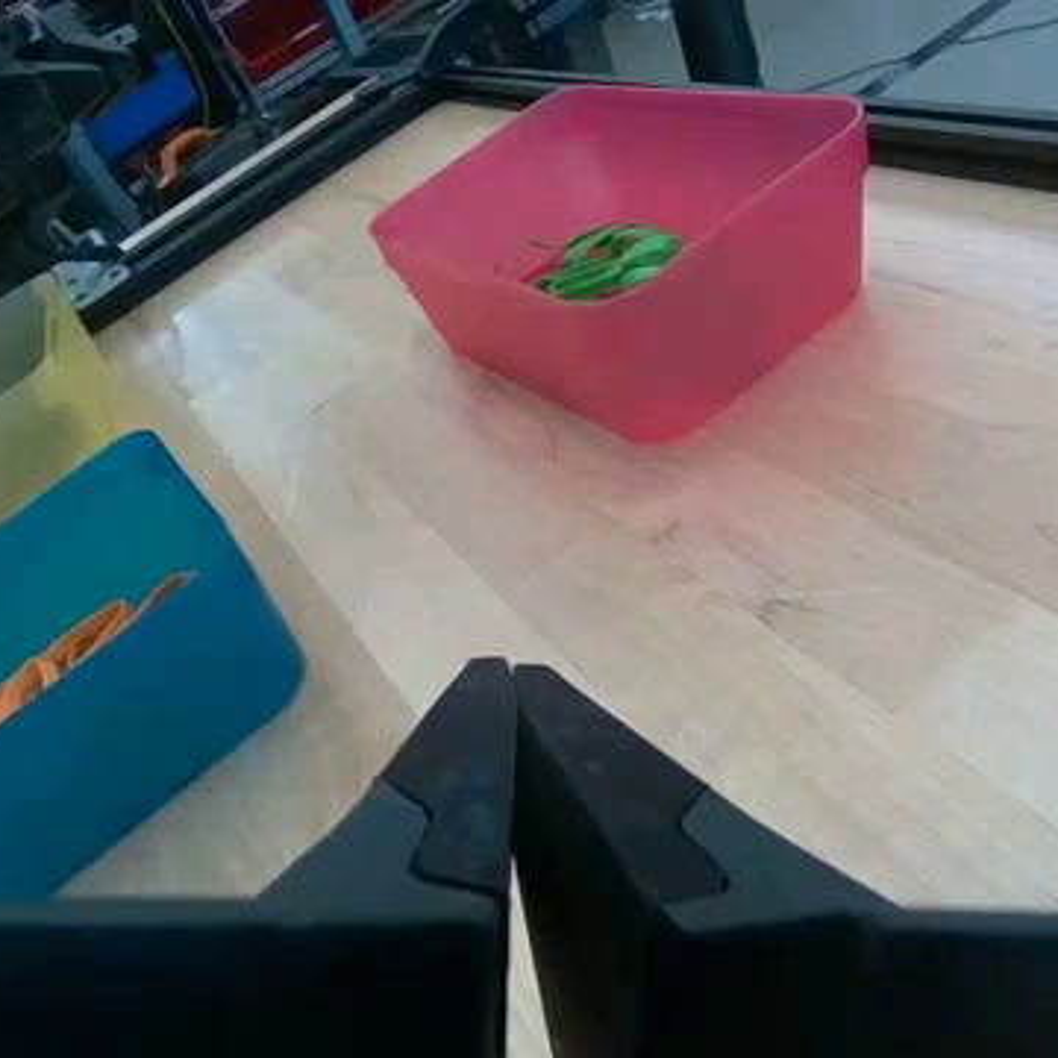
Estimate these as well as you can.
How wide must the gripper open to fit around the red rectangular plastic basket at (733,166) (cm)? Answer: Something like 16.5 cm.
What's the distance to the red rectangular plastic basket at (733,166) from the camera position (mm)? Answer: Approximately 385 mm.
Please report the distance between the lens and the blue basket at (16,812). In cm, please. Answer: Close to 28.5 cm.
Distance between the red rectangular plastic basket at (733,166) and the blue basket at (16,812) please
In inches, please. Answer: Approximately 13.9 in.
